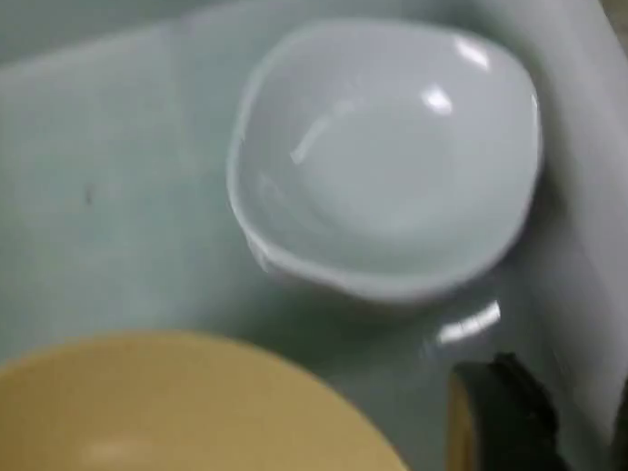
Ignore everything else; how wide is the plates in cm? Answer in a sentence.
Side to side, the width of the plates is about 12.3 centimeters.
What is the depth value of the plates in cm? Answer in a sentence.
From the lens, the plates is about 34.9 centimeters away.
